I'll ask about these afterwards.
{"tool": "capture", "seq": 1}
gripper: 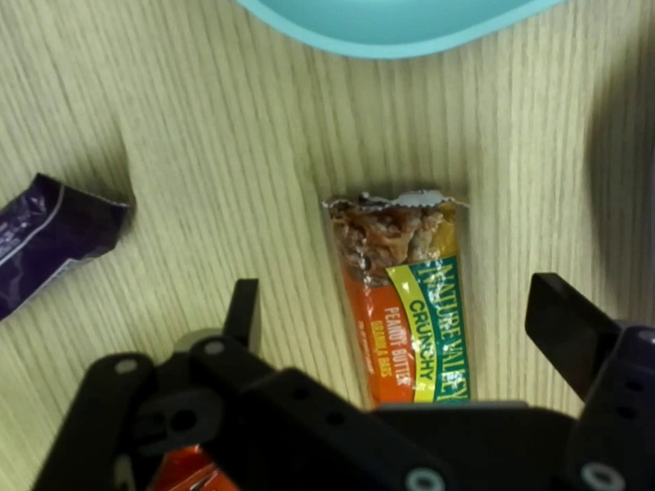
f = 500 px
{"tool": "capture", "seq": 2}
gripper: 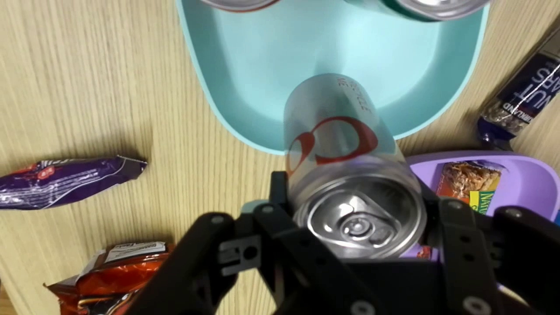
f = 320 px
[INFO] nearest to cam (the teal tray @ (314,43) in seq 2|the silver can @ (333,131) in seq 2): The silver can.
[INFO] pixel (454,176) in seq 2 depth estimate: 11 inches.
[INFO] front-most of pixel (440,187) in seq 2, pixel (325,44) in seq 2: Pixel (325,44) in seq 2.
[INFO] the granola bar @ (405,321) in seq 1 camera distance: 8 inches.
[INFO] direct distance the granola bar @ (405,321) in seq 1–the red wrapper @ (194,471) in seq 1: 4 inches.
